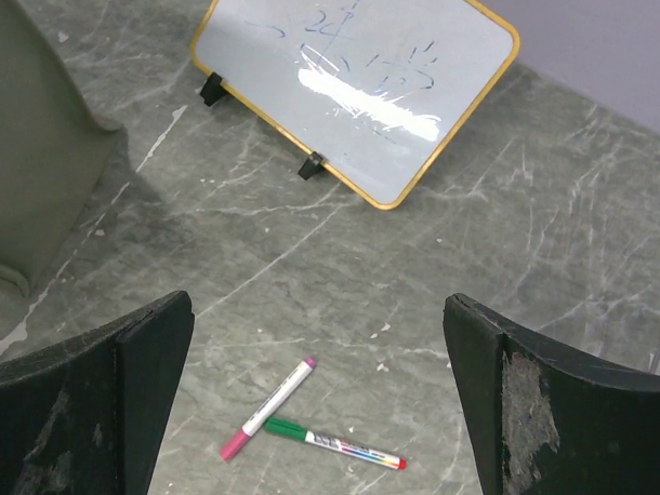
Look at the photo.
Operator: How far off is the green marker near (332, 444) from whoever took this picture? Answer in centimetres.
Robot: Maybe 40.3 centimetres.
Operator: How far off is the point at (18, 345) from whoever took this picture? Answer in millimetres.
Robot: Somewhere near 420 millimetres.
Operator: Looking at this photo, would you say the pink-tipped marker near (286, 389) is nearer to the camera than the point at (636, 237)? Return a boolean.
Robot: True
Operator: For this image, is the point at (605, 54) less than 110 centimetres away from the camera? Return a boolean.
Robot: True
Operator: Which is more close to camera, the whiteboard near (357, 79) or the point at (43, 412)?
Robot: Looks like the point at (43, 412).
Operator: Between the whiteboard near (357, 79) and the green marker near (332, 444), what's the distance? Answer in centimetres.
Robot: Looks like 36.4 centimetres.
